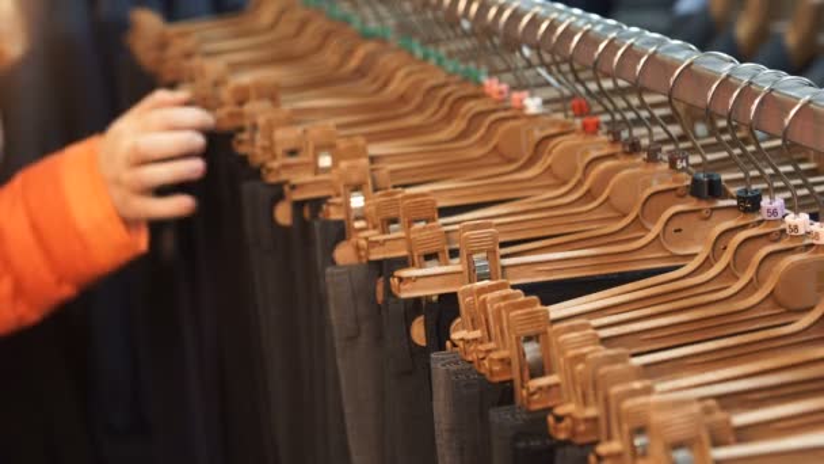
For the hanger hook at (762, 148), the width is 5.0 cm.
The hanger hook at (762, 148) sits 130.0 cm from the camera.
